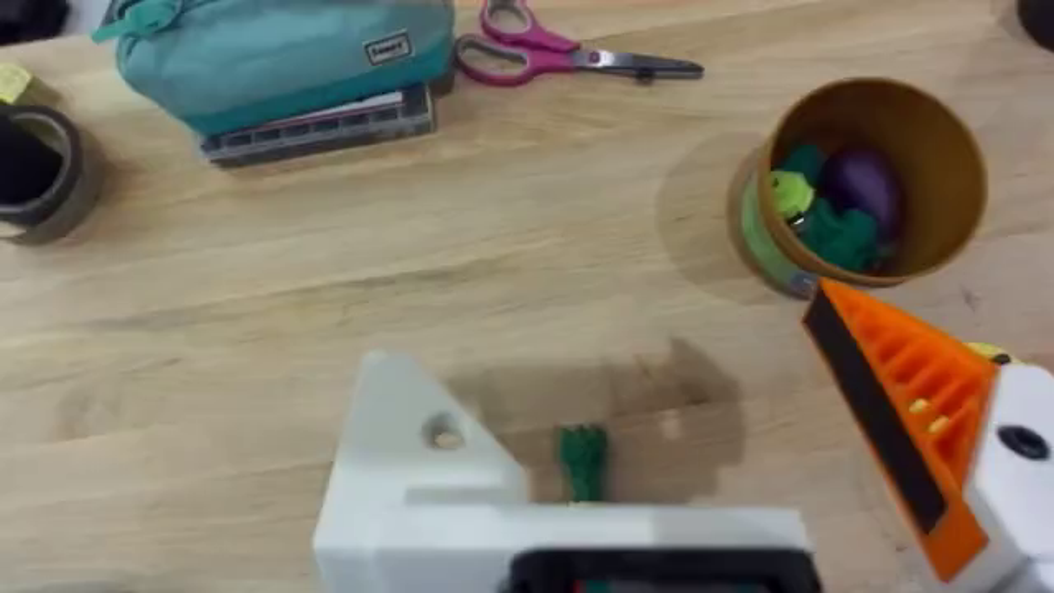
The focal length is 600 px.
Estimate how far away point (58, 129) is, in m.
0.524
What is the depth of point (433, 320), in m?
0.492
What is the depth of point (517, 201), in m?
0.520
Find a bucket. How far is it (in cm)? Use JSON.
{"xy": [865, 183], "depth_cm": 45.7}
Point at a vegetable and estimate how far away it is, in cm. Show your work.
Position in the image: (580, 462)
Edge pixels: (560, 462), (606, 462)
Apparent size = 606 - 560 = 46 px
Real size ≈ 3.4 cm
Depth = focal length · real size / apparent size = 600 · 3.4 / 46 = 44.3 cm
